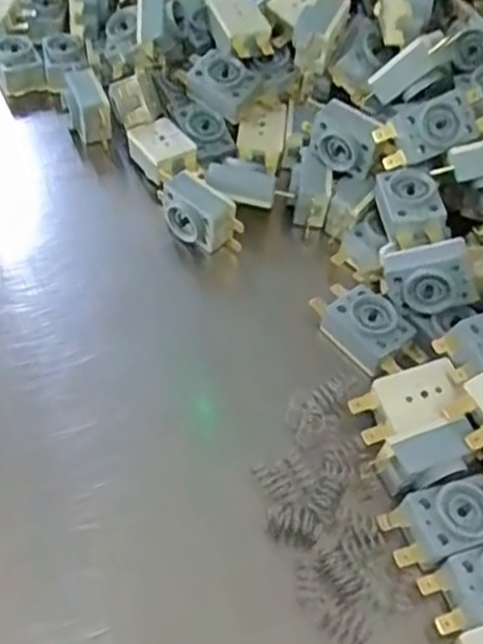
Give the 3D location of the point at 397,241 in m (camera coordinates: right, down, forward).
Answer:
(0.077, -0.040, 0.354)

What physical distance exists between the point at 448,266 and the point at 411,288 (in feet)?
0.064

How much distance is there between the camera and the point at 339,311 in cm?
34.4

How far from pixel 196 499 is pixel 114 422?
2.00 inches

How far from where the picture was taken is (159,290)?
366 millimetres

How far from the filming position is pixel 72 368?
1.070 feet

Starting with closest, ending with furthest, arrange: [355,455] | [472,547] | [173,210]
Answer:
[472,547] → [355,455] → [173,210]

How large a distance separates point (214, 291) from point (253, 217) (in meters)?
0.061

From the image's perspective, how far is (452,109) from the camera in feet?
1.180

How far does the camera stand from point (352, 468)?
11.90 inches

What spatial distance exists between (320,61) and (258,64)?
1.61 inches

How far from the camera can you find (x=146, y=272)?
0.370m

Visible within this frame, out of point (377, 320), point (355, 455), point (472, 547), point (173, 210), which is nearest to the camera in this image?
point (472, 547)

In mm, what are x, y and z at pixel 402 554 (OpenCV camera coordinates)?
(63, 91, 281)

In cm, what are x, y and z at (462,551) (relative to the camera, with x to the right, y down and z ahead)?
(8.4, 8.8, 27.7)

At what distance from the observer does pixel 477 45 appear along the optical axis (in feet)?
1.306

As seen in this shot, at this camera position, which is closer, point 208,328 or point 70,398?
point 70,398

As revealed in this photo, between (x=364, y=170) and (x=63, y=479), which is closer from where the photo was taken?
(x=63, y=479)

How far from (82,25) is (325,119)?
18.2 centimetres

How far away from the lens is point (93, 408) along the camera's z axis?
31.4 cm

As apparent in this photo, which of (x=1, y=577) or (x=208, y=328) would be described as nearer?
(x=1, y=577)

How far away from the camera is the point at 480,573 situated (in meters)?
0.272

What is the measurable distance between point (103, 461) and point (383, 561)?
121mm
